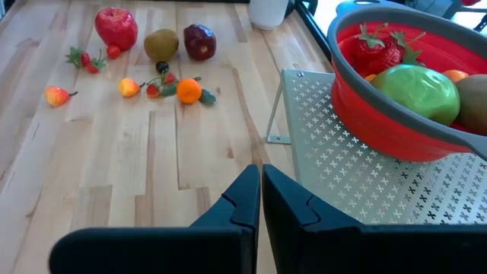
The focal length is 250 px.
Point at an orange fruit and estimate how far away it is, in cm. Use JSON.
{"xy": [188, 88], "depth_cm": 42.5}
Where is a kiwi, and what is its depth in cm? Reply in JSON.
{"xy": [161, 42], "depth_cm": 47.7}
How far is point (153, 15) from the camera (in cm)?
61.9
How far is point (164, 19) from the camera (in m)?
0.613
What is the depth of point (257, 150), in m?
0.403
